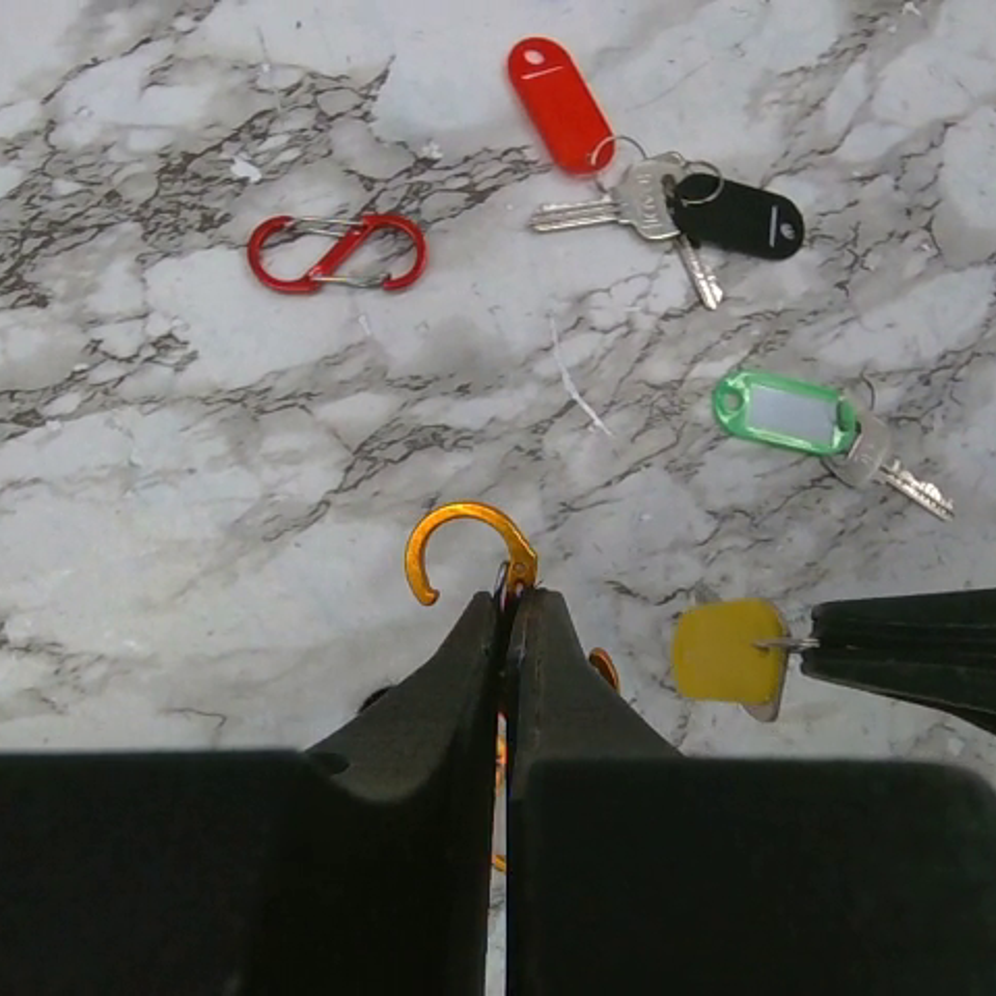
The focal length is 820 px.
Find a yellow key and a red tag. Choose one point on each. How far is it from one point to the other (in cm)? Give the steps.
Yellow key: pixel (729, 650), depth ~ 17.1 cm
Red tag: pixel (563, 100), depth ~ 25.5 cm
Offset in the image plane ~ 16.2 cm
Depth offset = 25.5 - 17.1 = 8.4 cm
Total distance = sqrt(offset in the image plane**2 + depth offset**2) = sqrt(16.2**2 + 8.4**2) = 18.2 cm
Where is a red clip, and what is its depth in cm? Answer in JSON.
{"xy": [339, 252], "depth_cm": 23.5}
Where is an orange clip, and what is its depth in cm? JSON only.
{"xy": [465, 544], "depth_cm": 24.3}
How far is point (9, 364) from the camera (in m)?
0.22
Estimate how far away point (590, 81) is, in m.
0.26
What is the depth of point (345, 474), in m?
0.24
